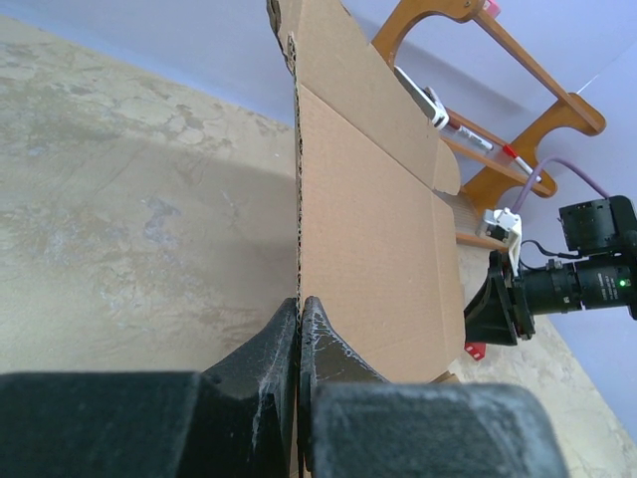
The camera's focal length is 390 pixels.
> So how far away from us is the point at (545,174) in this picture, in centimetres? Number only.
78.5
> The point at (517,153) and the point at (620,258): which of them is farther from the lens?
point at (517,153)
> If I drew a straight line from the point at (517,153) to the point at (140,105), how long would it be, in centimetres? Number only.
73.6
> Determine whether the point at (432,274) or the point at (242,148) is closer to the camera.
point at (432,274)
> is the point at (140,105) closer than 60cm to the camera
True or false?
true
